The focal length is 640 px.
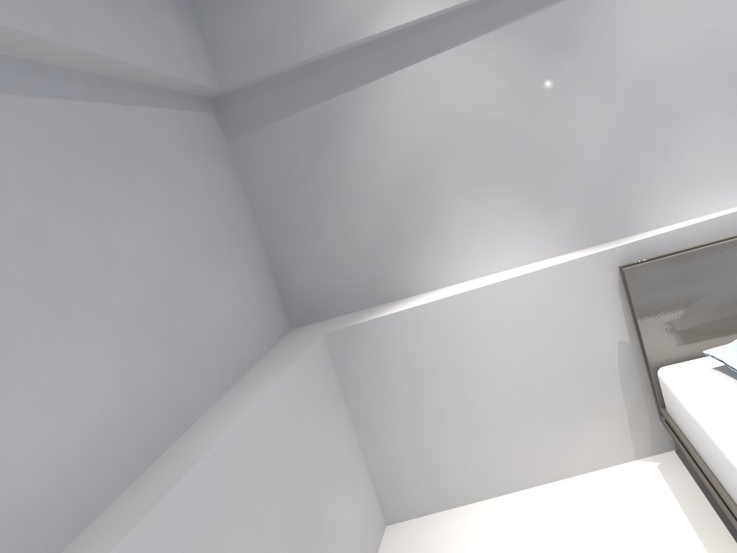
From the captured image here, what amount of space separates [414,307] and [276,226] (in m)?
0.76

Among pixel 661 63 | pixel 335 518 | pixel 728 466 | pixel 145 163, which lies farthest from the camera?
pixel 661 63

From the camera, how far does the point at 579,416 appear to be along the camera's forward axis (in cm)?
267

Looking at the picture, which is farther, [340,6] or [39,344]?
[340,6]

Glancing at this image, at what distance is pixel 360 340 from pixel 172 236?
0.91 m

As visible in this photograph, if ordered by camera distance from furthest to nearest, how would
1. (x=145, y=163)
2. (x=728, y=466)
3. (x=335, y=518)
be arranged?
(x=335, y=518) → (x=145, y=163) → (x=728, y=466)

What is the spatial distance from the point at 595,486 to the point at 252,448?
149 cm

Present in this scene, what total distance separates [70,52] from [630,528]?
2.35 m

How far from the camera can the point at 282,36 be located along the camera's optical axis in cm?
264

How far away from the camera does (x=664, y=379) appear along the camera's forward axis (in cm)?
239

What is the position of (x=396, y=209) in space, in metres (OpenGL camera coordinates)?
(0.12, 0.30, -2.80)

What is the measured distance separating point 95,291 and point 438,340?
1.42m

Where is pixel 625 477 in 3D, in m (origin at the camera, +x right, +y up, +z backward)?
(1.04, -0.81, -2.58)

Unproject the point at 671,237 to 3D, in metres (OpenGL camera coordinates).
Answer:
(1.20, 0.15, -2.53)

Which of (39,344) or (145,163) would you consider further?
(145,163)

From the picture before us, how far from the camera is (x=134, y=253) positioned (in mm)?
1890

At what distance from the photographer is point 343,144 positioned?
2.78m

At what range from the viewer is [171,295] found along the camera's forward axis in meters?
2.03

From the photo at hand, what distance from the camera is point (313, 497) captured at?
217 centimetres

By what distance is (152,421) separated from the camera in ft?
5.73

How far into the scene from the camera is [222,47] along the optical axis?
8.79ft

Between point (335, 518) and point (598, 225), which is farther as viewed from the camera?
point (598, 225)

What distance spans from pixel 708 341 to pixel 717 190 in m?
0.62
